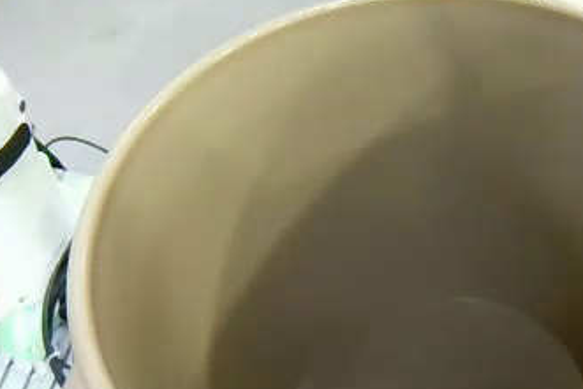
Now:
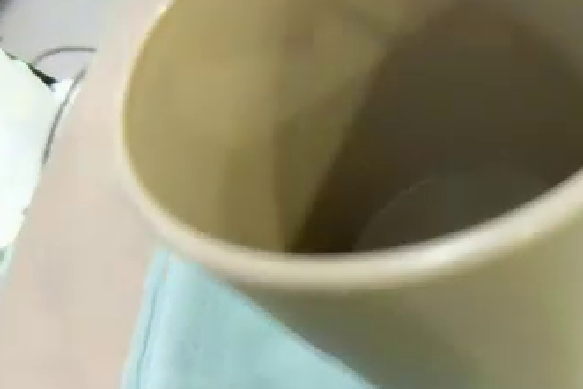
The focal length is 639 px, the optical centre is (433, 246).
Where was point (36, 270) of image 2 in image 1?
out of view
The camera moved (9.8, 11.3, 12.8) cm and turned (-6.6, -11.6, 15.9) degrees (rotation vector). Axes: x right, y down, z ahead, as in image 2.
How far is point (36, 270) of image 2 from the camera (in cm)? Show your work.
In image 1: out of view, so can't triangulate
Depth: about 30.1 cm
